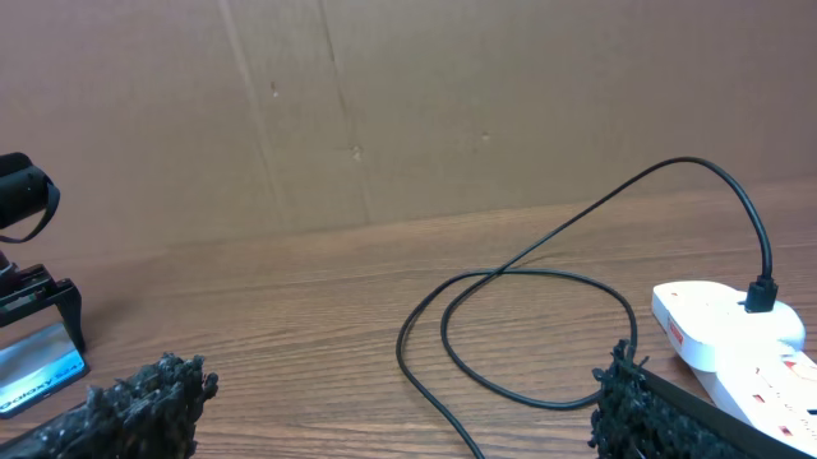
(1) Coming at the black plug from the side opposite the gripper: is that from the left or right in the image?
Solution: Right.
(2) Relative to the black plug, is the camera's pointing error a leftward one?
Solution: Yes.
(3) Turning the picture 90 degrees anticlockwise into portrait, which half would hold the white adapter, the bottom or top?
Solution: Top.
